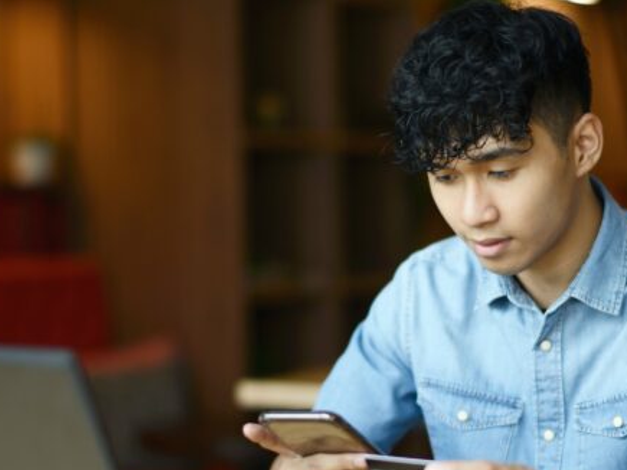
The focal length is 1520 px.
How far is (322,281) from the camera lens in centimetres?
526

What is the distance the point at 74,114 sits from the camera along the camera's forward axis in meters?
5.21

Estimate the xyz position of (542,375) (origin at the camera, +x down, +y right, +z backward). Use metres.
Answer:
(0.18, 0.29, -1.93)

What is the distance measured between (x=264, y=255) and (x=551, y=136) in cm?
357

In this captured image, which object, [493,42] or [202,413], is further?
[202,413]

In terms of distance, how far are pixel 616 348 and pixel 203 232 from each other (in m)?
3.14

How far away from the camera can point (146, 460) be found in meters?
4.66

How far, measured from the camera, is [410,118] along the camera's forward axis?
1833 millimetres

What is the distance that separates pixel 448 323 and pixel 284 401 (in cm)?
142

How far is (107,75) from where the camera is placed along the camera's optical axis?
16.8ft

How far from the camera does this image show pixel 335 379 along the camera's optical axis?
212 cm

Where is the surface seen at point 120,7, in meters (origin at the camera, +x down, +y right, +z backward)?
(-0.75, -0.64, -5.07)

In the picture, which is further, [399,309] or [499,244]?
[399,309]

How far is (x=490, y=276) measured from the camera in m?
1.99

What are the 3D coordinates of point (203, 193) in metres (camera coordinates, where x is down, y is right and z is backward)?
(-0.13, -0.35, -4.94)

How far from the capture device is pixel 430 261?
6.90 ft

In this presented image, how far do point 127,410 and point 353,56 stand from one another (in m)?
1.76

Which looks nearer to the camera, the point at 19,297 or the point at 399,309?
the point at 399,309

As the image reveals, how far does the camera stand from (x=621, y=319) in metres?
1.91

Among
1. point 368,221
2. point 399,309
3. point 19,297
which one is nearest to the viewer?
point 399,309

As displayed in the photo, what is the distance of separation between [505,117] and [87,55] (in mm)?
3580

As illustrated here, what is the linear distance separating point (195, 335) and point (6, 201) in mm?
795

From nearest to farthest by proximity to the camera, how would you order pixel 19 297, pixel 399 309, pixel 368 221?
pixel 399 309, pixel 19 297, pixel 368 221
